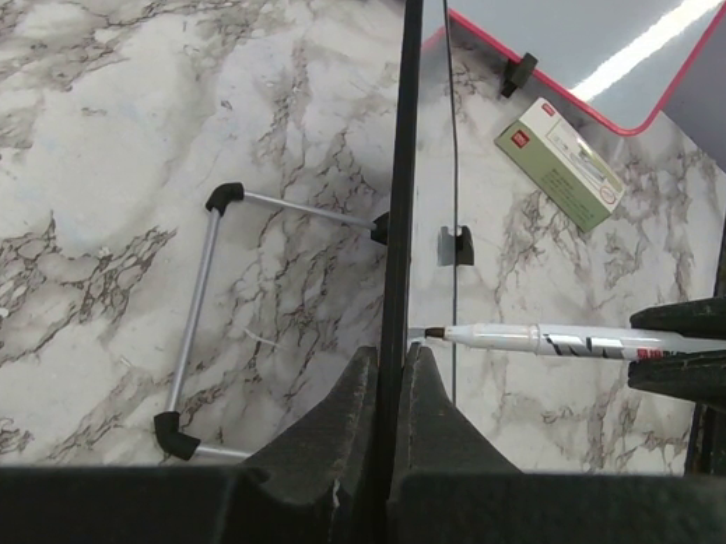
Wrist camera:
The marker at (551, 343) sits 0.181 m from the camera.
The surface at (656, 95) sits 0.528 m from the camera.
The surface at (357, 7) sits 0.509 m from the camera.
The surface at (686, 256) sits 0.567 m from the camera.
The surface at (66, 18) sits 0.373 m from the camera.
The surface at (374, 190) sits 0.420 m from the camera.
